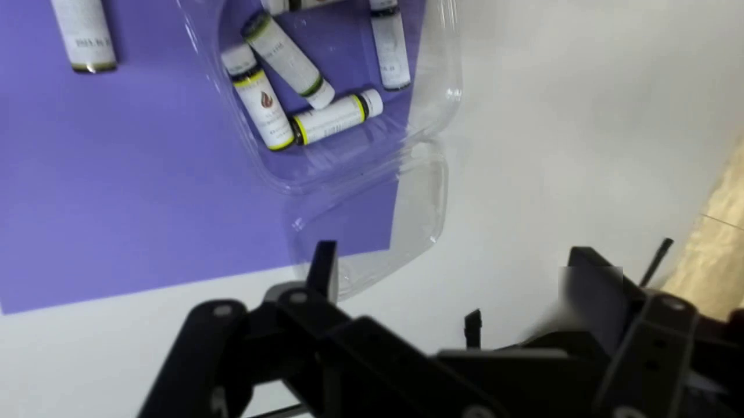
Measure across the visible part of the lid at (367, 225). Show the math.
Physical size ≈ 18.5 cm
Edges: (292, 260), (446, 190)
Size in pixels = √((446 - 292)² + (260 - 190)²) = 169 px
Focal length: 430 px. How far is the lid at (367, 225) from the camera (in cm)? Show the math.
Distance from the camera = focal length × physical size / size in pixels = 430 × 18.5 / 169 = 47.1 cm
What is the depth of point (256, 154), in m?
0.348
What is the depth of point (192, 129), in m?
0.315
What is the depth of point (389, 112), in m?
0.393
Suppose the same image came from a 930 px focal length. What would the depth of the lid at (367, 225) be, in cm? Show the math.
Distance from the camera = focal length × physical size / size in pixels = 930 × 18.5 / 169 = 101.8 cm
